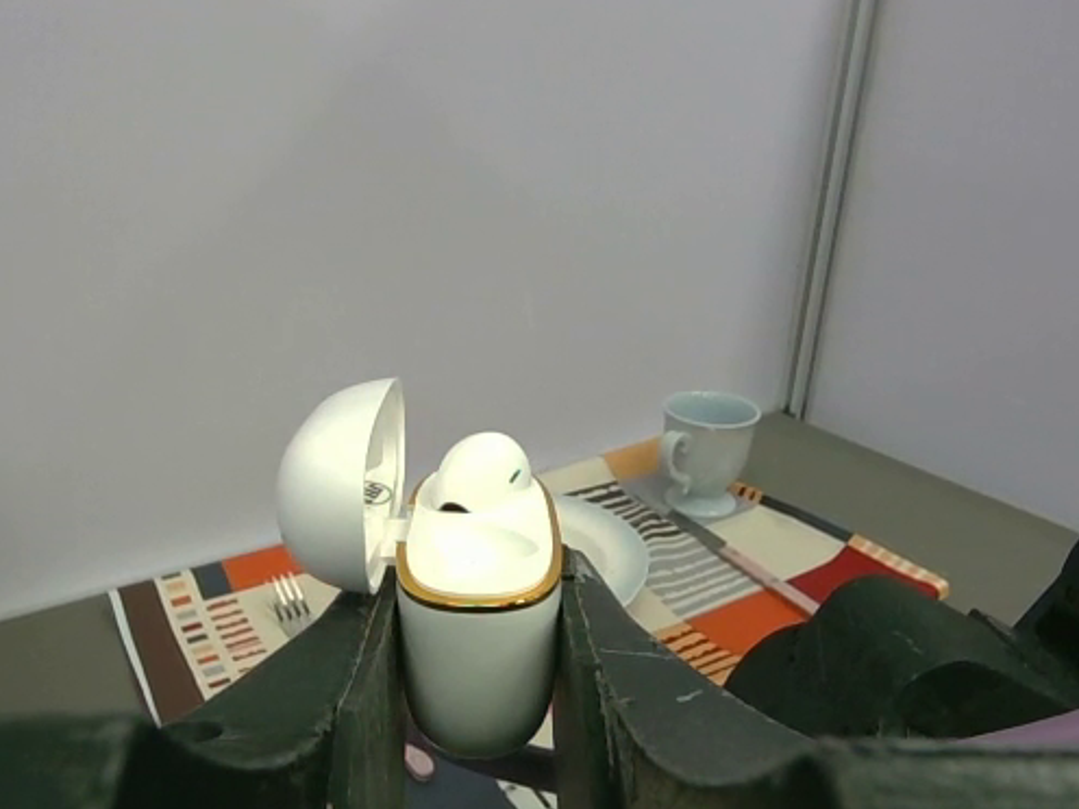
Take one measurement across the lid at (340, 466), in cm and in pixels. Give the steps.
Physical size ≈ 2.6 cm
Endpoints: (340, 392), (340, 588)
Size in the image = 588 - 392 = 196 px
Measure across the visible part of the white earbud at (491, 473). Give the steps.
Physical size ≈ 1.4 cm
Endpoints: (438, 473), (529, 473)
Size in the image = 529 - 438 = 91 px
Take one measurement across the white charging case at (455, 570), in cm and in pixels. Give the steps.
Physical size ≈ 5.0 cm
Endpoints: (327, 398), (550, 699)
Size in the image = √((550 - 327)² + (699 - 398)²) = 375 px
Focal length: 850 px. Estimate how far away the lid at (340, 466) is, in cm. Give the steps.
Distance from the camera = focal length × physical size / size in the image = 850 × 2.6 / 196 = 11.3 cm
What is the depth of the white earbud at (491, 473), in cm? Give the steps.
Distance from the camera = focal length × physical size / size in the image = 850 × 1.4 / 91 = 13.1 cm
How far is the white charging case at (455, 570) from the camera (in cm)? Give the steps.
Distance from the camera = focal length × physical size / size in the image = 850 × 5.0 / 375 = 11.3 cm
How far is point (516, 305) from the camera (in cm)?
80.5
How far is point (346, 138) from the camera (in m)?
0.663
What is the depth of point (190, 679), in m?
0.560
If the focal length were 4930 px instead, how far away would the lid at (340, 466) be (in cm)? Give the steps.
Distance from the camera = focal length × physical size / size in the image = 4930 × 2.6 / 196 = 65.4 cm
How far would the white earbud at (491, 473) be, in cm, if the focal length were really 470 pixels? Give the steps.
Distance from the camera = focal length × physical size / size in the image = 470 × 1.4 / 91 = 7.2 cm
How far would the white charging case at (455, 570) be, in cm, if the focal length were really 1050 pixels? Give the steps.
Distance from the camera = focal length × physical size / size in the image = 1050 × 5.0 / 375 = 14.0 cm
